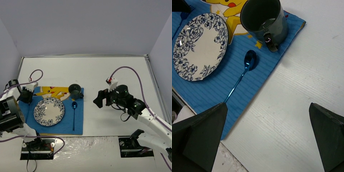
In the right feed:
Is the camera closer to the blue fork at (173, 35) than to the plate at (200, 46)? (Y/N) N.
Is the camera closer to the spot at pixel (247, 75) than to the spot at pixel (341, 64)? (Y/N) N.
Is the camera closer to the spot at pixel (229, 31) than to the spot at pixel (328, 82)? (Y/N) N.
Is the camera closer to the spot at pixel (307, 138) than to the spot at pixel (225, 66)? (Y/N) Y.
